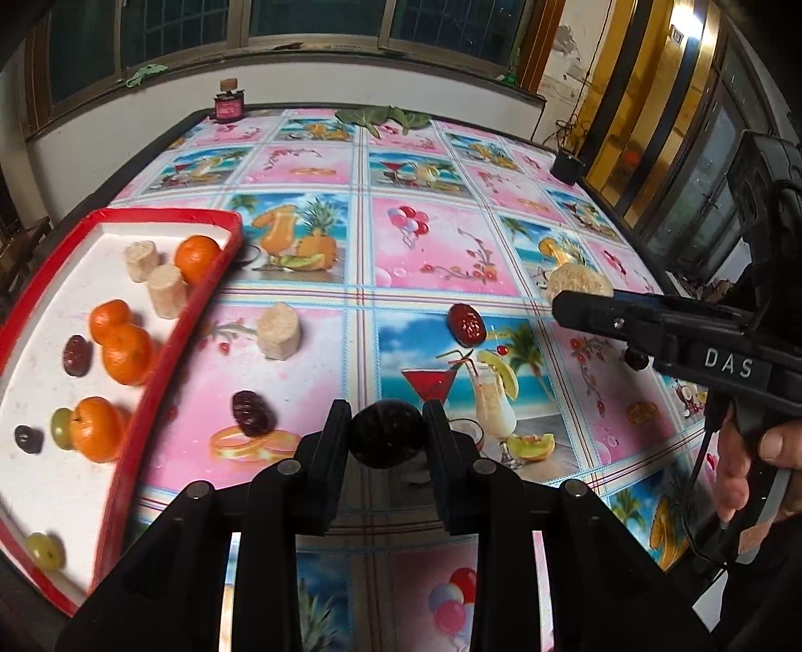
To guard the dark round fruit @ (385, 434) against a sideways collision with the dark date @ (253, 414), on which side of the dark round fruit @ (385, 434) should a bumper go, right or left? Left.
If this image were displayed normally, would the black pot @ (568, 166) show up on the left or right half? Right.
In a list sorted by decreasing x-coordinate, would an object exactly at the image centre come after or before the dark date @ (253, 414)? Before.
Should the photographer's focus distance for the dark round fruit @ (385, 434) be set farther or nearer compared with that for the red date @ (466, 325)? Nearer.
